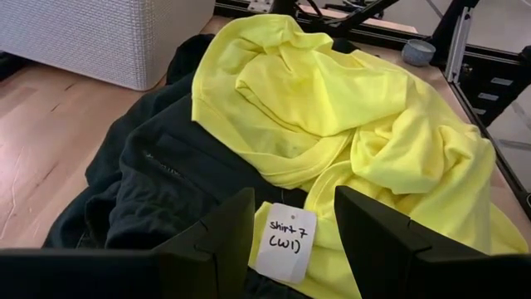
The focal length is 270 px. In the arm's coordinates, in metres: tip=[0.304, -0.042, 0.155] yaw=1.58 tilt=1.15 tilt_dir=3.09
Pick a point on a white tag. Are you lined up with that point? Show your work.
White tag: pixel (284, 243)
Spot straight below the gripper: (263, 283)
Gap right in the picture ~ 0.013 m
Gap up in the picture ~ 0.025 m
Picture right, in the arm's axes = (cos(yaw), sin(yaw)) = (cos(1.58), sin(1.58)) = (-0.009, 1.000)
Picture up, in the arm's axes = (-sin(yaw), cos(yaw)) = (-1.000, -0.009)
Move = gap right * picture right + gap up * picture up = 0.013 * (-0.009, 1.000) + 0.025 * (-1.000, -0.009) = (-0.025, 0.013) m
Goal = tip + move = (0.304, -0.042) + (-0.025, 0.013) = (0.279, -0.029) m
Distance to move = sqrt((-0.025)**2 + 0.013**2) = 0.028 m
Lined up (within 0.02 m)? 0.028 >= 0.02, so no
